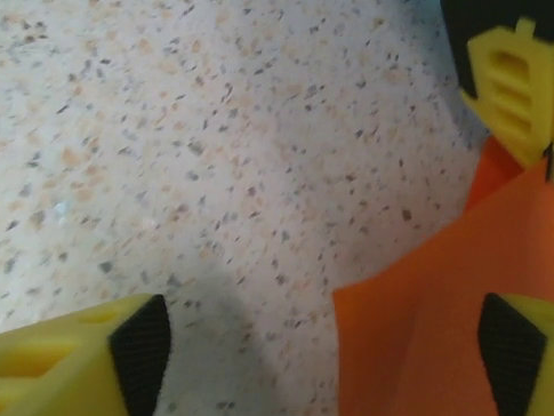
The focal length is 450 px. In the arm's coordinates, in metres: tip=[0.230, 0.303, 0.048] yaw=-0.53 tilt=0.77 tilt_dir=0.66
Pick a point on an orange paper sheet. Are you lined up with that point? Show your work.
Orange paper sheet: at (403, 306)
Going straight down, the gripper lands at: (278, 301)
Gap right in the picture: about 0.035 m
Gap up in the picture: about -0.002 m
Picture right, in the arm's axes = (cos(yaw), sin(yaw)) = (cos(-0.53), sin(-0.53)) = (0.863, -0.506)
Picture up, in the arm's axes = (-sin(yaw), cos(yaw)) = (0.506, 0.863)
Move = gap right * picture right + gap up * picture up = 0.035 * (0.863, -0.506) + (-0.002) * (0.506, 0.863) = (0.029, -0.019) m
New position = tip + move = (0.230, 0.303) + (0.029, -0.019) = (0.259, 0.284) m
Distance to move = sqrt(0.029^2 + (-0.019)^2) = 0.035 m
Lined up (within 0.02 m)? 0.035 >= 0.02, so no
